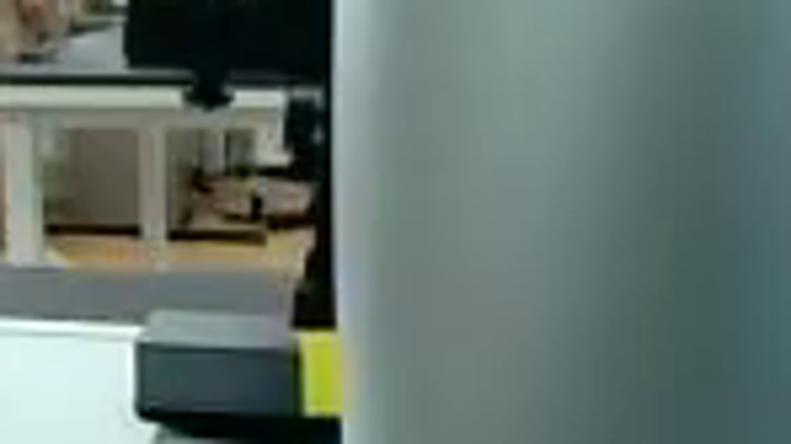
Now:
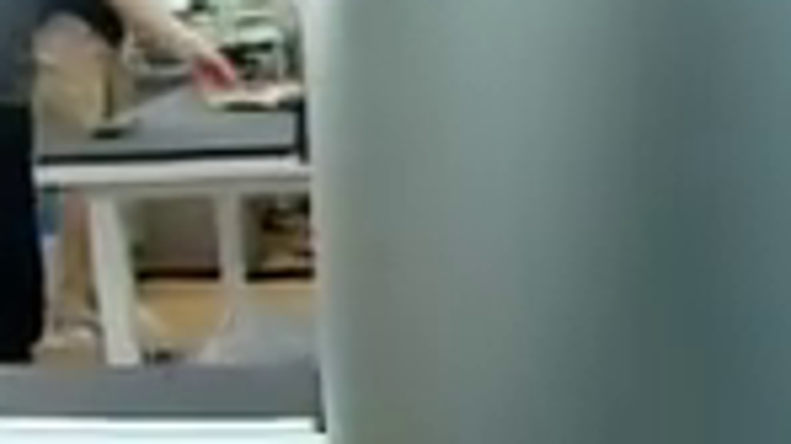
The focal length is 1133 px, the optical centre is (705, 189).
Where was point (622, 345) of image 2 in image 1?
moved
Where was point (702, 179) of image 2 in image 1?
moved
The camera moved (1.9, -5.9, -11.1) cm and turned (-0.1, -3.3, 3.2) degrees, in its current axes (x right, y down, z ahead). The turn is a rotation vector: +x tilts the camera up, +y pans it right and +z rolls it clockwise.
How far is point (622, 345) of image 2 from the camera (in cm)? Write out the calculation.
Same point in image 1: it moved, so can't triangulate
Depth by eye ≈ 6.6 cm
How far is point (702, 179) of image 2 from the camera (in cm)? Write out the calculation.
Same point in image 1: it moved, so can't triangulate
Depth by eye ≈ 6.5 cm
